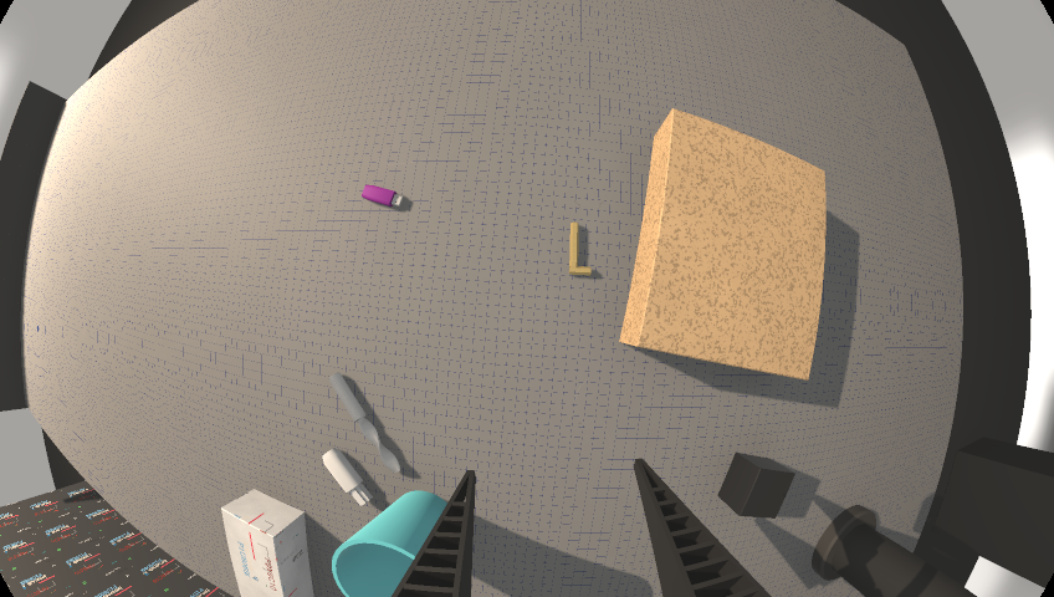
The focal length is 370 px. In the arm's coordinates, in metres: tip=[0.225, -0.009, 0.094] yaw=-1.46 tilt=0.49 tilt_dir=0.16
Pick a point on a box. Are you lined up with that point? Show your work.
Box: at (728, 251)
Spot straight below the gripper: (546, 402)
Offset right in the image ≈ 0.121 m
Offset up in the image ≈ 0.096 m
Image right, in the arm's axes = (cos(yaw), sin(yaw)) = (cos(-1.46), sin(-1.46)) = (0.111, -0.994)
Image up, in the arm's axes = (-sin(yaw), cos(yaw)) = (0.994, 0.111)
Move = offset right × image right + offset up × image up = 0.121 × (0.111, -0.994) + 0.096 × (0.994, 0.111) = (0.109, -0.110) m
Target = tip + move = (0.225, -0.009) + (0.109, -0.110) = (0.334, -0.119) m
Length of the move = √(0.109² + (-0.110)²) = 0.155 m
Lined up (within 0.02 m)? 0.155 ≥ 0.02, so no
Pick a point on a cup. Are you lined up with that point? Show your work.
Cup: at (393, 531)
Spot straight below the gripper: (546, 402)
Offset right in the image ≈ -0.093 m
Offset up in the image ≈ -0.062 m
Image right, in the arm's axes = (cos(yaw), sin(yaw)) = (cos(-1.46), sin(-1.46)) = (0.111, -0.994)
Image up, in the arm's axes = (-sin(yaw), cos(yaw)) = (0.994, 0.111)
Move = offset right × image right + offset up × image up = -0.093 × (0.111, -0.994) + (-0.062) × (0.994, 0.111) = (-0.072, 0.086) m
Target = tip + move = (0.225, -0.009) + (-0.072, 0.086) = (0.153, 0.077) m
Length of the move = √((-0.072)² + 0.086²) = 0.112 m
Lined up (within 0.02 m)? 0.112 ≥ 0.02, so no
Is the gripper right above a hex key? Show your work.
Hex key: at (574, 253)
Spot straight below the gripper: (546, 402)
Offset right in the image ≈ 0.025 m
Offset up in the image ≈ 0.105 m
Image right, in the arm's axes = (cos(yaw), sin(yaw)) = (cos(-1.46), sin(-1.46)) = (0.111, -0.994)
Image up, in the arm's axes = (-sin(yaw), cos(yaw)) = (0.994, 0.111)
Move = offset right × image right + offset up × image up = 0.025 × (0.111, -0.994) + 0.105 × (0.994, 0.111) = (0.107, -0.013) m
Target = tip + move = (0.225, -0.009) + (0.107, -0.013) = (0.332, -0.022) m
Length of the move = √(0.107² + (-0.013)²) = 0.108 m
Lined up (within 0.02 m)? 0.108 ≥ 0.02, so no
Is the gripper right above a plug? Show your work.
Plug: at (346, 475)
Spot straight below the gripper: (546, 402)
Offset right in the image ≈ -0.157 m
Offset up in the image ≈ -0.057 m
Image right, in the arm's axes = (cos(yaw), sin(yaw)) = (cos(-1.46), sin(-1.46)) = (0.111, -0.994)
Image up, in the arm's axes = (-sin(yaw), cos(yaw)) = (0.994, 0.111)
Move = offset right × image right + offset up × image up = -0.157 × (0.111, -0.994) + (-0.057) × (0.994, 0.111) = (-0.074, 0.150) m
Target = tip + move = (0.225, -0.009) + (-0.074, 0.150) = (0.151, 0.141) m
Length of the move = √((-0.074)² + 0.150²) = 0.167 m
Lined up (within 0.02 m)? 0.167 ≥ 0.02, so no
